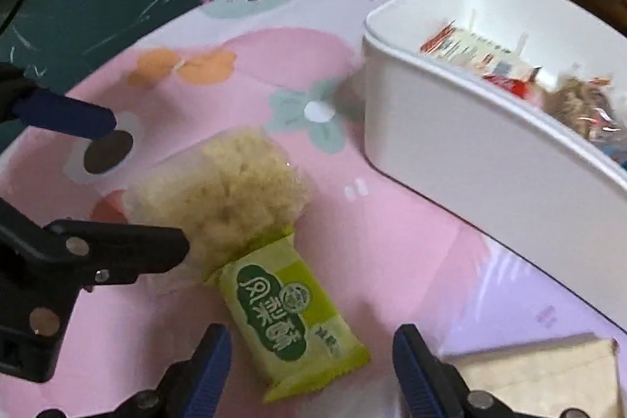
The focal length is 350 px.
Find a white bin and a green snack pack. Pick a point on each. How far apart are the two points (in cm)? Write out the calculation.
White bin: pixel (511, 178), depth ~ 13.6 cm
Green snack pack: pixel (291, 310), depth ~ 14.3 cm
Offset across the image ~ 11.2 cm
Depth offset = 14.3 - 13.6 = 0.7 cm
Straight-line distance = sqrt(offset across the image**2 + depth offset**2) = sqrt(11.2**2 + 0.7**2) = 11.2 cm
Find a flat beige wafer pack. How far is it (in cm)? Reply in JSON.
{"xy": [539, 378], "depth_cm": 12.7}
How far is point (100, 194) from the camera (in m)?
0.195
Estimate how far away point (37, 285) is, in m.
0.066
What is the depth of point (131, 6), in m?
0.422
